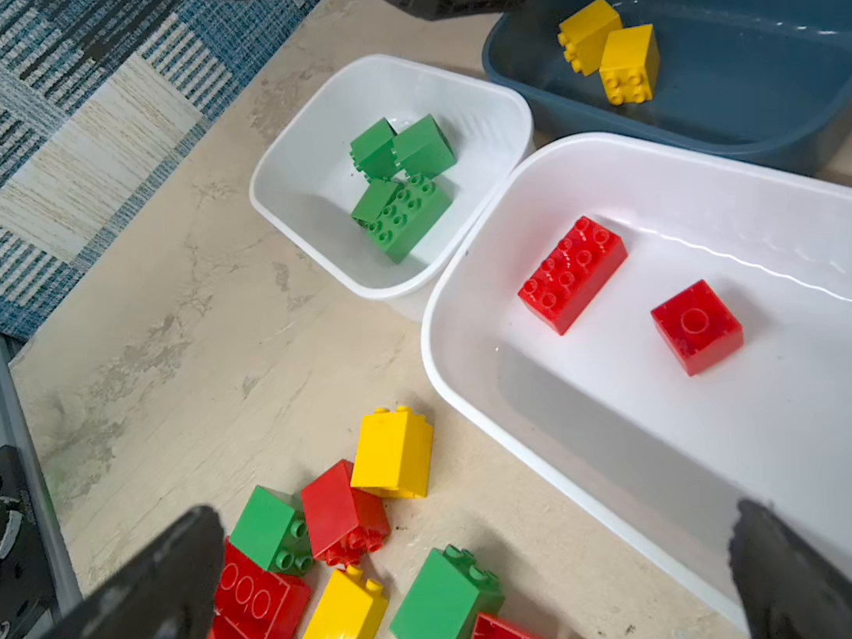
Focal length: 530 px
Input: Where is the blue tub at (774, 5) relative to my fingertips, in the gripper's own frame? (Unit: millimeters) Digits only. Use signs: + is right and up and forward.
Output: (+205, +62, +320)
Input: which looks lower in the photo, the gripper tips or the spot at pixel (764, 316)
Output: the gripper tips
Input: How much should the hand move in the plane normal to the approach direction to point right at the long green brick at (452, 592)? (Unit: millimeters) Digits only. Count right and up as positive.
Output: (-10, -161)
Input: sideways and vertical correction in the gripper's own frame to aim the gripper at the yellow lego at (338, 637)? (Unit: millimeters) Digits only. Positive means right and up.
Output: (-71, -210)
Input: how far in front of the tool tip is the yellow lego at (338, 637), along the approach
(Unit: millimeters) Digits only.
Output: 98
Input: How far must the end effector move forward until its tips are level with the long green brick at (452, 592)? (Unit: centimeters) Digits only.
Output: 9.0
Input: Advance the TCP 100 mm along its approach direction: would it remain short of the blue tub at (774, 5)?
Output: yes
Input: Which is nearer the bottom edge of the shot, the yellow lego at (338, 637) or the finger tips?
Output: the yellow lego at (338, 637)
